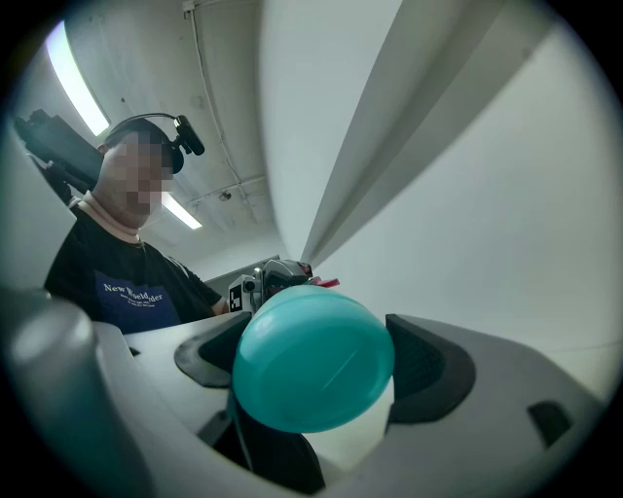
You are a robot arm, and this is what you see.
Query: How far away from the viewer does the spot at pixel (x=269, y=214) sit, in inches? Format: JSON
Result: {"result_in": 139}
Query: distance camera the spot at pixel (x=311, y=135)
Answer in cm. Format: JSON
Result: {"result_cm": 46}
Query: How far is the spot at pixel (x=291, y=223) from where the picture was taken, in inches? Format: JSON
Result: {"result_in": 55}
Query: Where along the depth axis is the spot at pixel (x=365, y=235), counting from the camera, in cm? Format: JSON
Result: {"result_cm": 66}
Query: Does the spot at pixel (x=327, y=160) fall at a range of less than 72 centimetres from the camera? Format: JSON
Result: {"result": true}
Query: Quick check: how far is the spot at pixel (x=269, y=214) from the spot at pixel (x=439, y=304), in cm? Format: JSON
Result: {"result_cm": 364}
